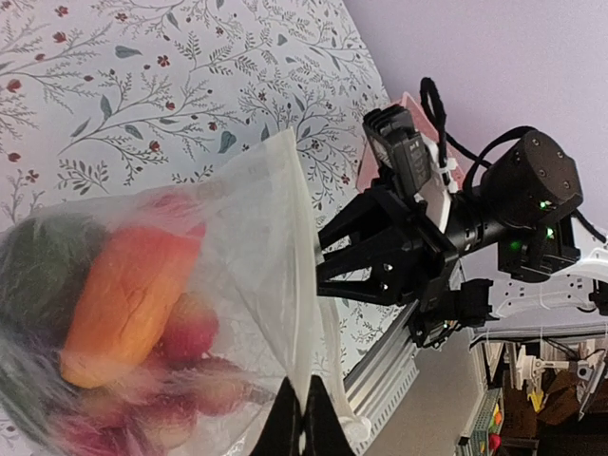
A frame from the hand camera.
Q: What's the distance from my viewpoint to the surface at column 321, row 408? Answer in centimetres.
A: 7.2 cm
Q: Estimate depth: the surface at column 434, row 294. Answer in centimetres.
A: 22.3 cm
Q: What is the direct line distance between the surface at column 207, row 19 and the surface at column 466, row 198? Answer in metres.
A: 0.390 m
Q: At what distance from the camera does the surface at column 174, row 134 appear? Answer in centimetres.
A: 32.0 cm
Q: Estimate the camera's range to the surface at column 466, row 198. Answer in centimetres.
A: 24.4 cm
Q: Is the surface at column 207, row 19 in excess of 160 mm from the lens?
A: yes
